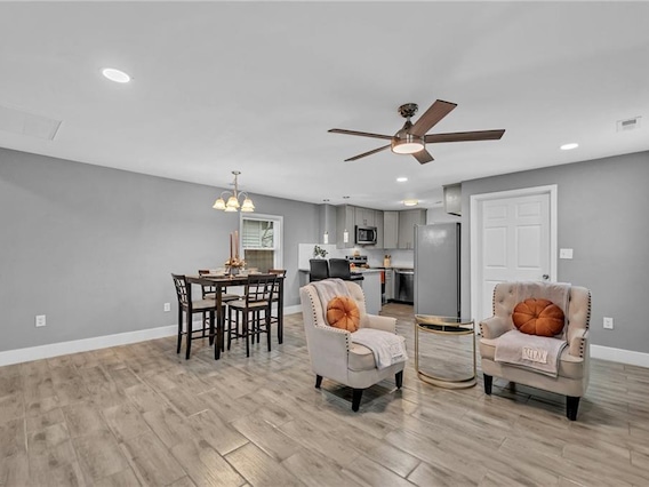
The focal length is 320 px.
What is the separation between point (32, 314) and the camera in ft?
12.2

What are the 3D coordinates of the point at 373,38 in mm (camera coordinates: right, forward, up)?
(255, 1676, 1072)

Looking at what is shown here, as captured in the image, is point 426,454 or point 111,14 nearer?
point 111,14

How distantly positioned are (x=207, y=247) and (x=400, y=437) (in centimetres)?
416

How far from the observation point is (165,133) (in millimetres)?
3036

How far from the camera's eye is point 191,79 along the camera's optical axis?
2.10 m

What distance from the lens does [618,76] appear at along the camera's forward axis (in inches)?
79.2

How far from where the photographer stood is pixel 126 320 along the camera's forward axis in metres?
4.40

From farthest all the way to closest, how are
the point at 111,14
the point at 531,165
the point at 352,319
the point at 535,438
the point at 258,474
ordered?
the point at 531,165 → the point at 352,319 → the point at 535,438 → the point at 258,474 → the point at 111,14

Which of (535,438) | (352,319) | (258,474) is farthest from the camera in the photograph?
(352,319)

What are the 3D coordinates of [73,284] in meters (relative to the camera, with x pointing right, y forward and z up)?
(-3.11, 4.01, -0.51)

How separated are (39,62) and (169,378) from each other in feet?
8.93

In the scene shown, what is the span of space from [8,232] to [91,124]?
189 cm

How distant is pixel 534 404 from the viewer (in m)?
2.62

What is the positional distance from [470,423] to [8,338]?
473 cm

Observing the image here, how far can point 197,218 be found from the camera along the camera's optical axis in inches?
204

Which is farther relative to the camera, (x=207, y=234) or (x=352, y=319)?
(x=207, y=234)

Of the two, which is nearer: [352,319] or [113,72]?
[113,72]

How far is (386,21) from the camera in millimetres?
1552

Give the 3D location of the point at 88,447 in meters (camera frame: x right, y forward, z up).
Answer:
(-1.51, 2.07, -1.31)

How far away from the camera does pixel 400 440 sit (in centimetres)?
212

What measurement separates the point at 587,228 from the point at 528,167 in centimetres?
101

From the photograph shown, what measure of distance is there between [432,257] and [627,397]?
2916mm
